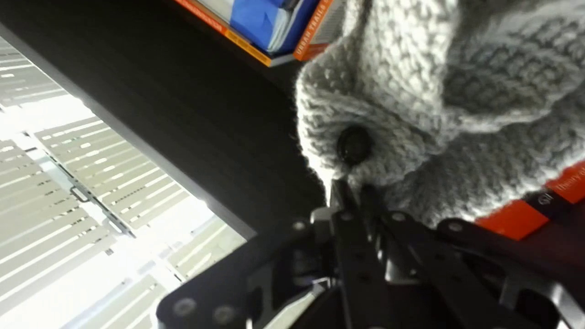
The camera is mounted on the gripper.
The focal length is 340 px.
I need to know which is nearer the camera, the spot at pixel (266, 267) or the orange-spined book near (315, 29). spot at pixel (266, 267)
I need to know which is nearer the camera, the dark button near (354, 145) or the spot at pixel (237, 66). dark button near (354, 145)
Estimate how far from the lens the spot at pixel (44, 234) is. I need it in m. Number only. 3.009
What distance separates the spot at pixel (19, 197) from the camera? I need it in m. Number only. 2.918
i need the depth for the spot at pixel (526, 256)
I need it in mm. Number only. 105
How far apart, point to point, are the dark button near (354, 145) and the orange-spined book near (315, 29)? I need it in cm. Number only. 30.4
